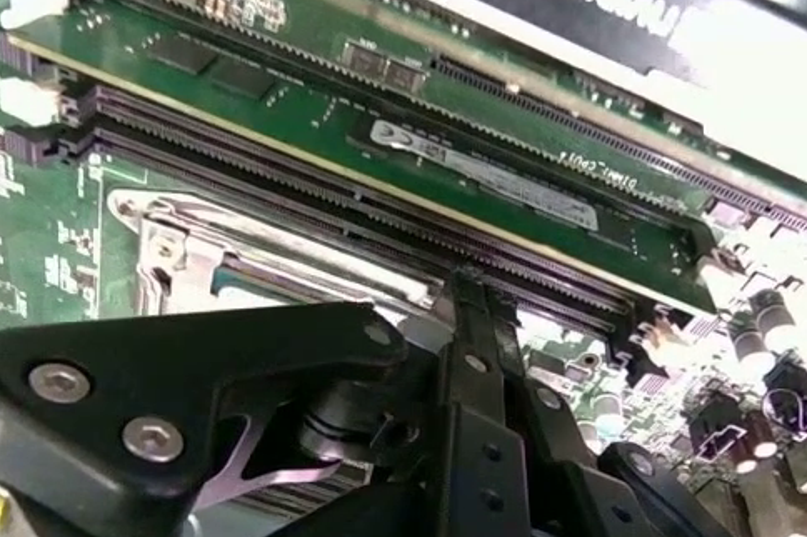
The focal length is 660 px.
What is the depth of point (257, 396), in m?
0.092
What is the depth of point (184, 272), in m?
0.168
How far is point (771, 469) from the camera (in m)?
0.190
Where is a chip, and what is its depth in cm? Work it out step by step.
Position in the image: (174, 49)
Edges: (156, 41), (209, 64)
Span in pixels = sqrt((209 - 156)^2 + (64 - 41)^2) = 58 px
True span: about 1.1 cm
Depth = focal length * true span / span in pixels = 660 * 1.1 / 58 = 12.5 cm
